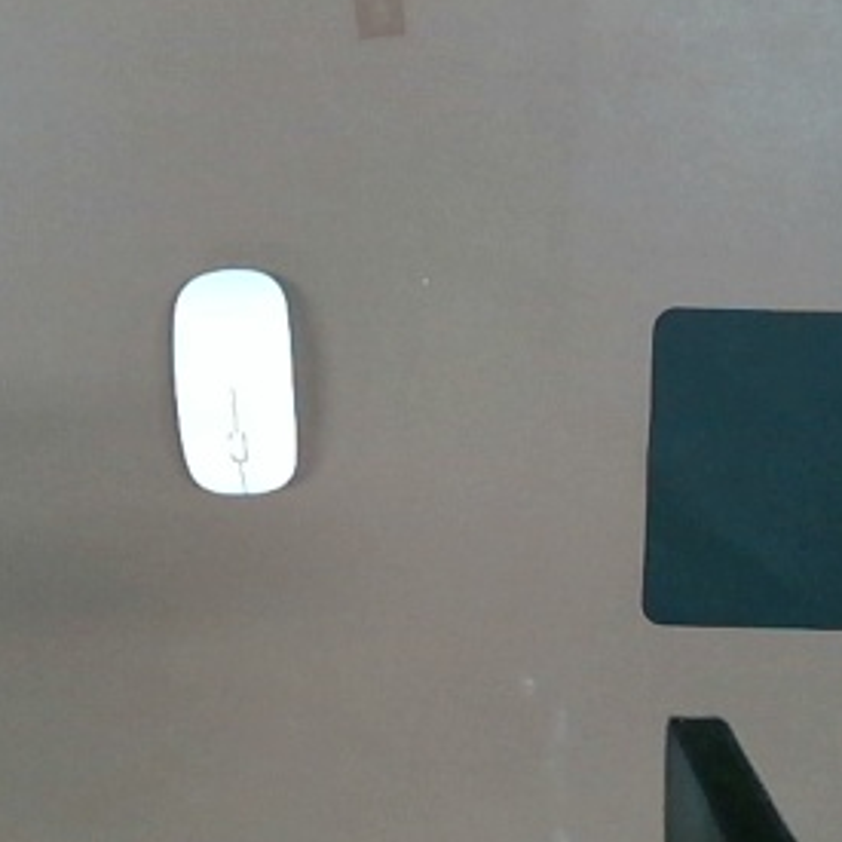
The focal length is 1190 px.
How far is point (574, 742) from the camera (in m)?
0.612
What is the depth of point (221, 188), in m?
0.591
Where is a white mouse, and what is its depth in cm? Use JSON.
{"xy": [234, 313], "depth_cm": 58.1}
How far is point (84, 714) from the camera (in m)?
0.618
